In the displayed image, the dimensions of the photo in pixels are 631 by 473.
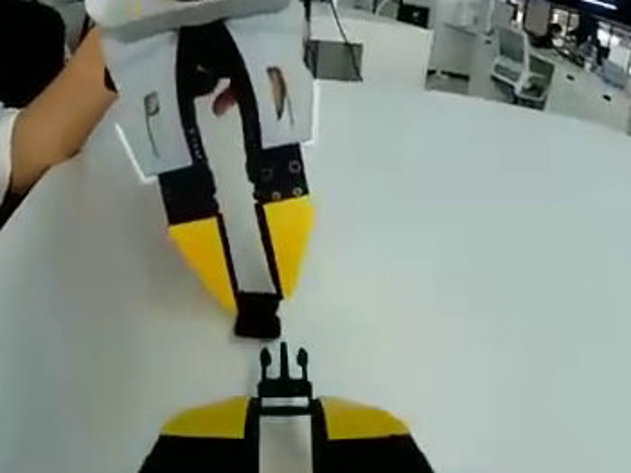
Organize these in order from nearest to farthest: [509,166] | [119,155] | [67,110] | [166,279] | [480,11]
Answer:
[166,279] → [67,110] → [119,155] → [509,166] → [480,11]

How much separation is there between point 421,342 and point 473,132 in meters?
0.359

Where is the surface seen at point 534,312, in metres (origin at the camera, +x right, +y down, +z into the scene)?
(0.132, 0.045, 0.198)

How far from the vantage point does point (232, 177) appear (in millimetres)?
288

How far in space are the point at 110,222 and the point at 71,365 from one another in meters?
0.116

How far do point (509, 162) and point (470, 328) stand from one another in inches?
10.56

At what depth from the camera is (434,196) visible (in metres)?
0.294

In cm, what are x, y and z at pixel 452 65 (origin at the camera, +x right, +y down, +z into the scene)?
(163.3, -199.1, 394.7)

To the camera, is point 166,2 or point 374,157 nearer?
point 166,2

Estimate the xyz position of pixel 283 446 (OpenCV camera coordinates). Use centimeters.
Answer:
(-1.1, 8.1, 13.0)

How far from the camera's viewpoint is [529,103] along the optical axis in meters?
2.710

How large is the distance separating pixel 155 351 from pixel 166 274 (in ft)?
0.172

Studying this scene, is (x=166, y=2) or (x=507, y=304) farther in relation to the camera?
(x=507, y=304)

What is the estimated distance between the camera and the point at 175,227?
6.15 inches

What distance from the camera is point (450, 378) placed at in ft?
0.525

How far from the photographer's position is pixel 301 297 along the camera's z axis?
194 millimetres

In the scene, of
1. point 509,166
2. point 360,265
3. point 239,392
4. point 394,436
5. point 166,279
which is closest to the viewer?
point 394,436

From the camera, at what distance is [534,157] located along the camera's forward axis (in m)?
0.408

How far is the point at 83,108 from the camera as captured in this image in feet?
0.873

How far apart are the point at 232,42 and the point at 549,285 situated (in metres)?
0.235

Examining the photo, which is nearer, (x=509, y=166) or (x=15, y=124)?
(x=15, y=124)

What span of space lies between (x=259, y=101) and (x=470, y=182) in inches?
9.31

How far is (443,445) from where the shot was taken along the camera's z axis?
0.133m
